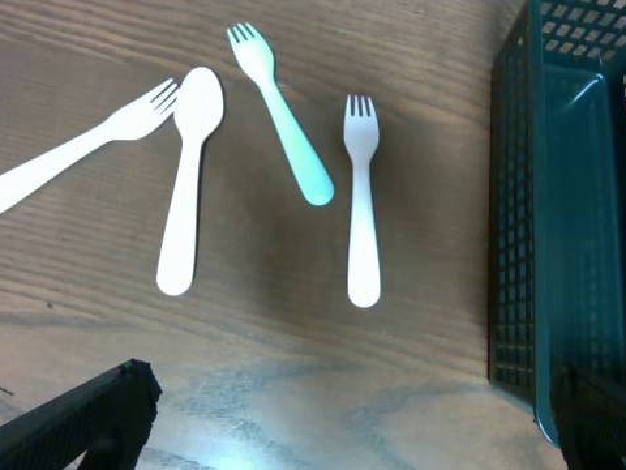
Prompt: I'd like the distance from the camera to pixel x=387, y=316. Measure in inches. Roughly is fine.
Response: About 11 inches

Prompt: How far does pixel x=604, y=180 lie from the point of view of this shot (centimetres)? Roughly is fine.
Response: About 31 centimetres

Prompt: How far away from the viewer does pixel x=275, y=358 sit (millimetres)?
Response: About 277 millimetres

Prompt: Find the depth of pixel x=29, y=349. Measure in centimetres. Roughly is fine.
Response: About 27 centimetres

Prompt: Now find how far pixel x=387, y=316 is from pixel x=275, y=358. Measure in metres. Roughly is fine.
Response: About 0.08 metres

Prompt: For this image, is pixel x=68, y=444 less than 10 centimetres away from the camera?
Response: Yes

